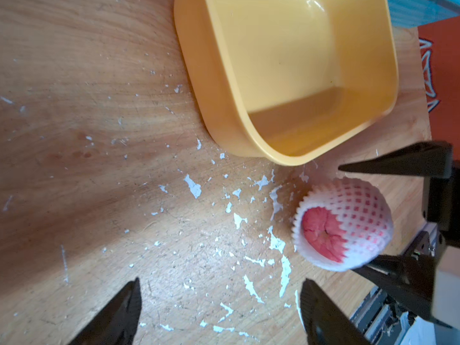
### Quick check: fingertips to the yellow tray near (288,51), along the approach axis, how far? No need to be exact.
205 millimetres

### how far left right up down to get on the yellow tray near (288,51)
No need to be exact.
right by 75 millimetres, up by 90 millimetres

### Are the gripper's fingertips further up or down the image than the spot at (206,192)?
down

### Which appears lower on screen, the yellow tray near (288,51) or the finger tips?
the finger tips

